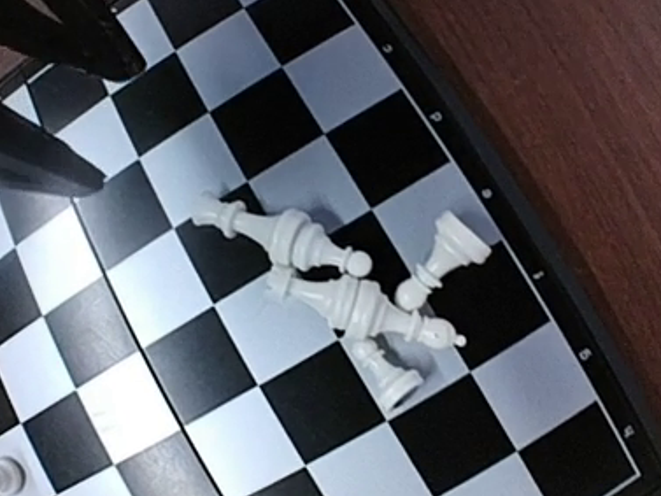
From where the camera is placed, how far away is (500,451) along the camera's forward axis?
0.601 ft

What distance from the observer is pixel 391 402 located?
0.174 metres

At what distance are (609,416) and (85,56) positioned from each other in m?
0.195

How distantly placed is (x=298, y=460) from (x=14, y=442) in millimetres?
117

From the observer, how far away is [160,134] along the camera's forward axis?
214 millimetres

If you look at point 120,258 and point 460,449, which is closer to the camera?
point 460,449

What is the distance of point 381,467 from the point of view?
0.616 ft

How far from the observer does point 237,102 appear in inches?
8.33

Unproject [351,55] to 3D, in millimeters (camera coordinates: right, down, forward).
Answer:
(8, -70, 208)

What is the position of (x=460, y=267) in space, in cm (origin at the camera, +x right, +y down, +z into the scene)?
(4.3, 0.6, 19.3)

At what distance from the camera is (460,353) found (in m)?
0.189

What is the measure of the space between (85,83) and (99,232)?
2.50 inches

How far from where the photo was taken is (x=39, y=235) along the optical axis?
217 millimetres

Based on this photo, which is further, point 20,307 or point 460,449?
point 20,307

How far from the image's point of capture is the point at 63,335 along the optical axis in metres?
0.209

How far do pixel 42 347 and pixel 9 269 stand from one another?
1.41 inches

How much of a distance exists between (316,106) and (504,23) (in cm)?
8.4

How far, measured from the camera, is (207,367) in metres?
0.200

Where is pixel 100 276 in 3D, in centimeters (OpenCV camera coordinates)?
(-8.5, 1.1, 21.0)

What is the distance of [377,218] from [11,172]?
0.382 feet

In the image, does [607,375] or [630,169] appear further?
[630,169]
